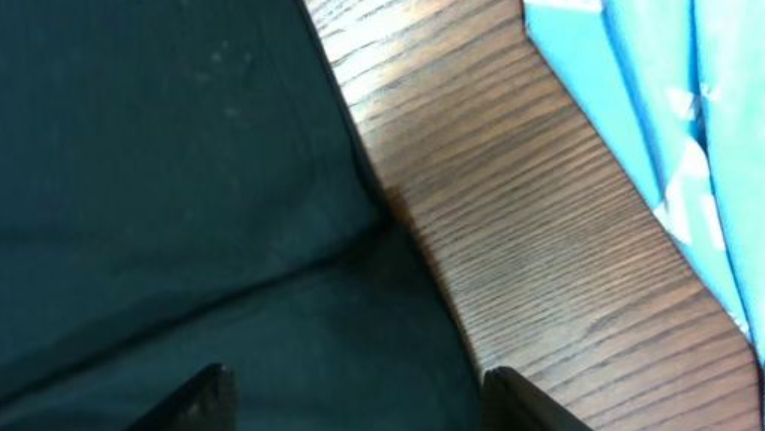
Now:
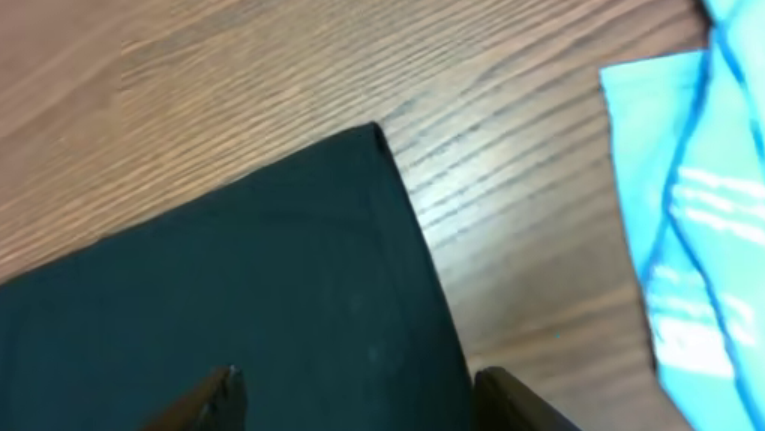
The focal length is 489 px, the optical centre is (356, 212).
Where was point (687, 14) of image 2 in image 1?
out of view
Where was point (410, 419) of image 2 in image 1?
[269, 120]
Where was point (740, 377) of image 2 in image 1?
[607, 5]
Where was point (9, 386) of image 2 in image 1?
out of view
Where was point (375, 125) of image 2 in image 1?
out of view
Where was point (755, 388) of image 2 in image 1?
[620, 13]
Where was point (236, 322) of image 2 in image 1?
[51, 40]
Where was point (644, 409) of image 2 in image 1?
[512, 67]
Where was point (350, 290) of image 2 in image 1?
out of view
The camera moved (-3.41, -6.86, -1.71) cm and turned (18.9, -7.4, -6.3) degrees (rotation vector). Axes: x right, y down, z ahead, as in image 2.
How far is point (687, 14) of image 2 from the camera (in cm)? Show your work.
Same point in image 1: out of view, so can't triangulate
Depth by eye ≈ 20.8 cm
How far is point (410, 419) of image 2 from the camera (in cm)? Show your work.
Same point in image 1: (269, 120)
Lens distortion: small
Without the rotation = (269, 120) rotated by (-18.9, 7.4, 6.3) degrees = (335, 278)
Shift in y = 278 - 419 = -141 px
Pixels from centre = 278 - 212 = 66 px
Depth = (focal length · move down - pixels from centre · move ahead) / shift = (489 · (-6.86) - 66 · (-1.71)) / (-141) = (-3354.54 - (-112.86)) / (-141) = -3241.68 / (-141) = 23.0 cm
